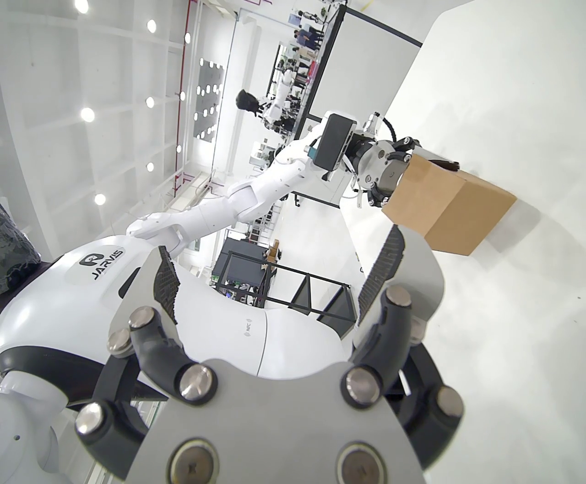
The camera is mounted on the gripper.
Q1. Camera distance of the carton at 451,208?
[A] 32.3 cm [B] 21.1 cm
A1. [B]

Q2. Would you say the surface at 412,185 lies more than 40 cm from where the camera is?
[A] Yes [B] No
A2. [B]

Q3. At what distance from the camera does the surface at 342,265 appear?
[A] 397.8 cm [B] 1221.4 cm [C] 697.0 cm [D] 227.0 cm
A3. [D]

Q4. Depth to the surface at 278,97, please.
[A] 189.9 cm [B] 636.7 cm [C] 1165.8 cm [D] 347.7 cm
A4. [A]

